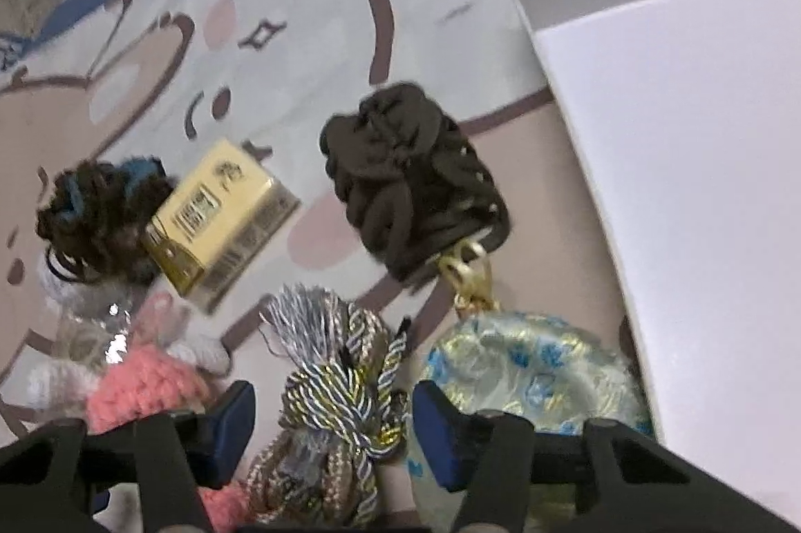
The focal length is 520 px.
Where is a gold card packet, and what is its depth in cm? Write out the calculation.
Position in the image: (227, 206)
Edge pixels: (167, 278), (261, 167)
Apparent size = √((261 - 167)² + (278 - 167)²) = 145 px
Actual size ≈ 7.2 cm
Depth = focal length × actual size / apparent size = 520 × 7.2 / 145 = 25.8 cm
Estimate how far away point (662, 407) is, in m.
0.15
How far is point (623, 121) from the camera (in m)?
0.19
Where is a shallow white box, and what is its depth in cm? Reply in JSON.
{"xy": [707, 47], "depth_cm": 17.8}
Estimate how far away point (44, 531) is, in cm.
5.1
